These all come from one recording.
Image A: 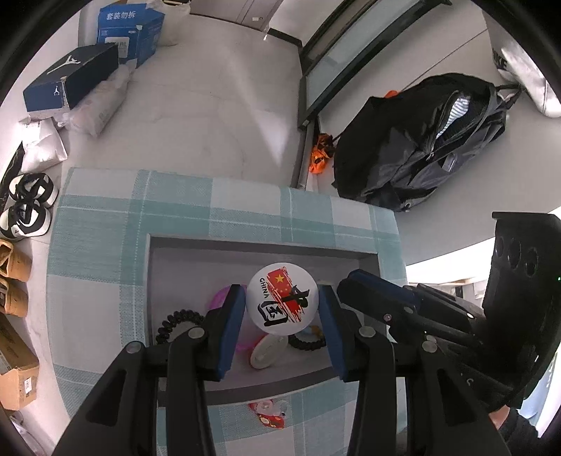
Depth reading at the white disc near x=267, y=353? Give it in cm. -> 15 cm
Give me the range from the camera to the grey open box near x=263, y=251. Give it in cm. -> 15 cm
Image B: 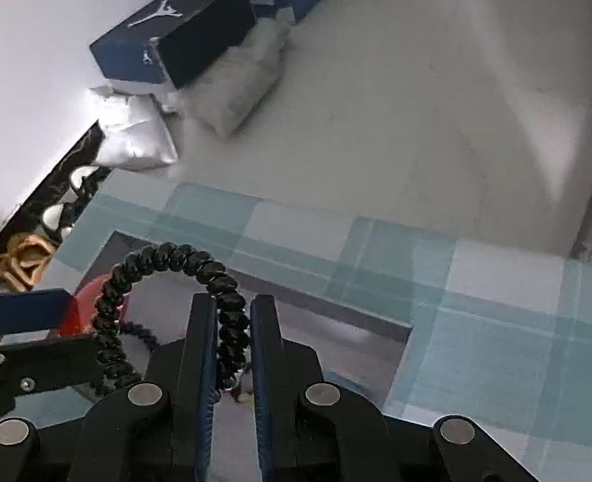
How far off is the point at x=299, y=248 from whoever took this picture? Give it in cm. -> 29 cm
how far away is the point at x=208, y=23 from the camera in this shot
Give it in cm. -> 90 cm
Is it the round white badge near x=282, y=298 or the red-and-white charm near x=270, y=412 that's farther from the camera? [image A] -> the red-and-white charm
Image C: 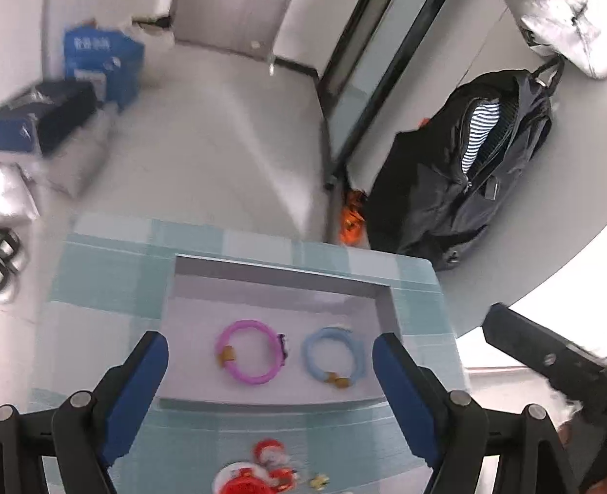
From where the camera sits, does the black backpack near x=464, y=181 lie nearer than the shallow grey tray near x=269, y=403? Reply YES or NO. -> NO
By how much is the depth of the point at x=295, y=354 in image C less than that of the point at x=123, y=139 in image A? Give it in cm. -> 30 cm
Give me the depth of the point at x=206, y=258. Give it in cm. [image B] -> 13 cm
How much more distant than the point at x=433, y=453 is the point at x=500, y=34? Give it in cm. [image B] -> 96 cm
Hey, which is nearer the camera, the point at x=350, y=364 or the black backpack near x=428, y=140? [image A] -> the point at x=350, y=364
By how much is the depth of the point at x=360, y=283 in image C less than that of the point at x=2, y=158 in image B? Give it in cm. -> 58 cm
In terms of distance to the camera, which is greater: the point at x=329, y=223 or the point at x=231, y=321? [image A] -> the point at x=329, y=223
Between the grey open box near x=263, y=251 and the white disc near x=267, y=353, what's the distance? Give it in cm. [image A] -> 8 cm
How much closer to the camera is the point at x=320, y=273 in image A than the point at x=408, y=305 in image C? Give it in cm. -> 13 cm
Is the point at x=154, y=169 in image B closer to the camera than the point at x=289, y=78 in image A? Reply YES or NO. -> YES
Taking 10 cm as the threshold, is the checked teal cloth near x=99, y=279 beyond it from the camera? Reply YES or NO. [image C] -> YES
